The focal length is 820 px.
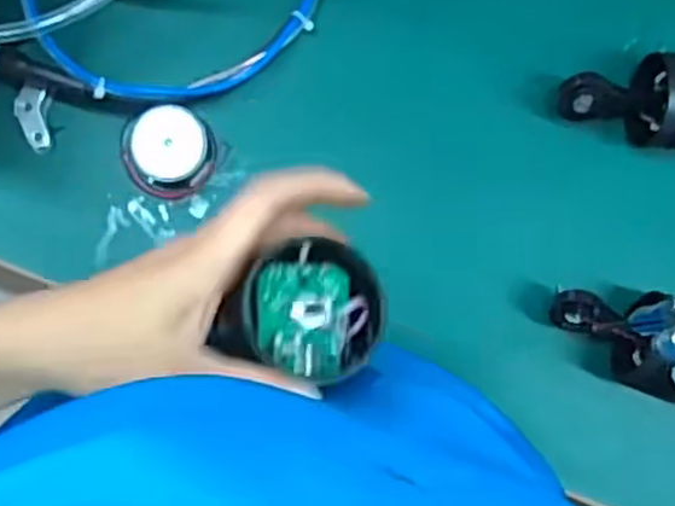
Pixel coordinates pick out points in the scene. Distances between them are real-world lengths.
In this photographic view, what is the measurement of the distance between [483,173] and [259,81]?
0.15 meters

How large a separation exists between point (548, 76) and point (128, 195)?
26.9cm

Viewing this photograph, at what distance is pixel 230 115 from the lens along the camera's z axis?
504mm

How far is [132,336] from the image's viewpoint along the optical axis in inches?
11.76

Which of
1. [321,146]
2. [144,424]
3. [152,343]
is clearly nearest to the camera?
[144,424]

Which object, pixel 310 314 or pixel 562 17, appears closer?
pixel 310 314

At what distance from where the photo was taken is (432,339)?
519 mm

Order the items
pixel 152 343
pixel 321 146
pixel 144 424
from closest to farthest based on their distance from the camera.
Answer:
pixel 144 424
pixel 152 343
pixel 321 146

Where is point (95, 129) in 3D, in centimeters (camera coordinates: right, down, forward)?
(-14.8, -7.5, 49.7)

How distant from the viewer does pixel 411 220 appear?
0.52 m

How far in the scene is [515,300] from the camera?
52.2cm

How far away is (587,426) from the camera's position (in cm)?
53.8

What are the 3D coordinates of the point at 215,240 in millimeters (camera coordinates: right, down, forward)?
(-46, -4, 306)

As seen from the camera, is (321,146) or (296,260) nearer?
(296,260)

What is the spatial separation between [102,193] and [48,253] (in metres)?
0.05

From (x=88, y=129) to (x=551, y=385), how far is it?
329 millimetres

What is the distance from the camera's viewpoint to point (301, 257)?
321 millimetres

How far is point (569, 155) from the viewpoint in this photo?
52.6 cm

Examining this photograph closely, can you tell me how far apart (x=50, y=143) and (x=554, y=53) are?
12.46 inches

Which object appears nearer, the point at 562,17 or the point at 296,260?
the point at 296,260

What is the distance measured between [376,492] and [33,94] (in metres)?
0.37

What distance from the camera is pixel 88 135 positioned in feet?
1.63

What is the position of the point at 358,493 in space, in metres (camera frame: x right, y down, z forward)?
(0.005, 0.061, 0.208)
